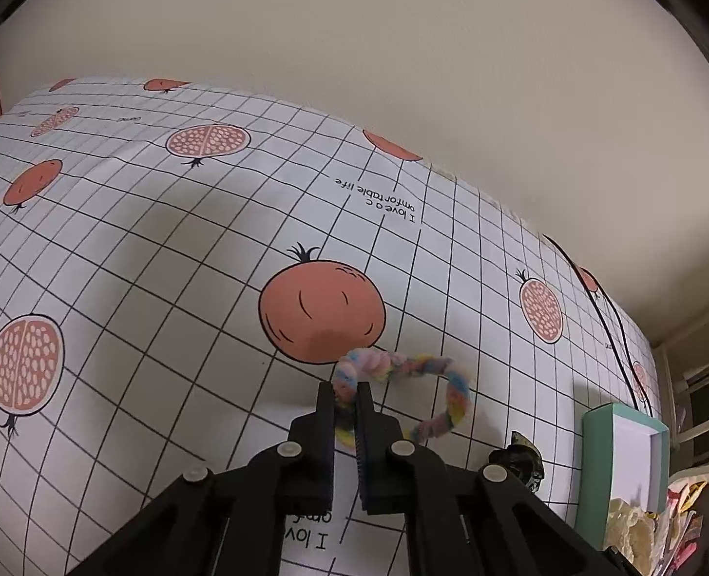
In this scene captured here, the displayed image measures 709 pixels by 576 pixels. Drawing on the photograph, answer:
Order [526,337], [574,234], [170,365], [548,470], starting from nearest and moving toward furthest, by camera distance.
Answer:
1. [170,365]
2. [548,470]
3. [526,337]
4. [574,234]

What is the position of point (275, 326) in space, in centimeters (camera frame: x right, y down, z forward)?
(-3.9, 1.9, 14.4)

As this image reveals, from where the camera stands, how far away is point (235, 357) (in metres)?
0.129

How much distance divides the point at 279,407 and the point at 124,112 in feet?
1.086

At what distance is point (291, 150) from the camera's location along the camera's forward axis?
227mm

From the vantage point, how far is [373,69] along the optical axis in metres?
0.250

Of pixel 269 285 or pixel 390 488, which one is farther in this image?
pixel 269 285

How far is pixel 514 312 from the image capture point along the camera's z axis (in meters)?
0.212

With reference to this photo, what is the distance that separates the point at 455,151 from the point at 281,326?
0.893 ft

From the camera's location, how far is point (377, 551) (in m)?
0.097

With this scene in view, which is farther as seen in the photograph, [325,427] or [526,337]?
[526,337]

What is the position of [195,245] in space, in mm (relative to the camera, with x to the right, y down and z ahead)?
(-91, -26, 153)

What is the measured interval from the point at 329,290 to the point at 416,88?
0.242m

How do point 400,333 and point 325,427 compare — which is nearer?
point 325,427

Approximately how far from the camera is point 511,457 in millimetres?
121

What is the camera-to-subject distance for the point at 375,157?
25.5 cm

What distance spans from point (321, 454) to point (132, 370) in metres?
0.100

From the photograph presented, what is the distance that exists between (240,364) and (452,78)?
312 mm

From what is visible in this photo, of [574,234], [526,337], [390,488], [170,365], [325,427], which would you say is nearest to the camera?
[390,488]

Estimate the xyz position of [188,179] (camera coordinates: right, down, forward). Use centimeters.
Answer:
(-11.5, -7.9, 17.8)

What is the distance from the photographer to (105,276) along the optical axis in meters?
0.123

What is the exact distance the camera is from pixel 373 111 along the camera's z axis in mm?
284
